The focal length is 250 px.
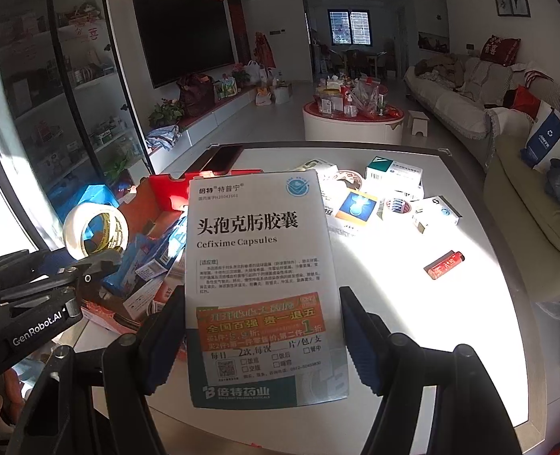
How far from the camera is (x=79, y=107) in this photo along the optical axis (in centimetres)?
100.5

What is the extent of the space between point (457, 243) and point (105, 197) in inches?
51.81

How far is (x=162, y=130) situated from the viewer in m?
1.707

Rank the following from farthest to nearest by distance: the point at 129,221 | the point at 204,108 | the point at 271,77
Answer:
the point at 271,77, the point at 204,108, the point at 129,221

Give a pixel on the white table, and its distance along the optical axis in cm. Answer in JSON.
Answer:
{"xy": [405, 275], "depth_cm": 31.2}

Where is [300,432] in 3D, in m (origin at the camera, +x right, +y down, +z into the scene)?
(0.024, 0.202, 0.181)

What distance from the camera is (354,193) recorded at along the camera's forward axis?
391 mm

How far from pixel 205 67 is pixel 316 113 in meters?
1.765

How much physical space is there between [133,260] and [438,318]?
43.3cm

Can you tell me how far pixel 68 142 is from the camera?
98.6 cm

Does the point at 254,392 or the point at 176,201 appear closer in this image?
the point at 254,392

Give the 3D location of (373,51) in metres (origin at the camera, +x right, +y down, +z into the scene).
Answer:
(2.440, -4.380, 4.712)

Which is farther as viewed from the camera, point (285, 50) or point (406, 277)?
point (285, 50)

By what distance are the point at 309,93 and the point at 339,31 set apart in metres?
2.837

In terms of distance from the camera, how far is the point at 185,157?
1983mm

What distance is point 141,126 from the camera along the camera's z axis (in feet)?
5.633

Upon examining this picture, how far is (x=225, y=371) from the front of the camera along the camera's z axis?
0.273ft

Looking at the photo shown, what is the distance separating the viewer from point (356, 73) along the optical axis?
182.14 inches

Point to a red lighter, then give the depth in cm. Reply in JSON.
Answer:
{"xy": [445, 265], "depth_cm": 30.9}
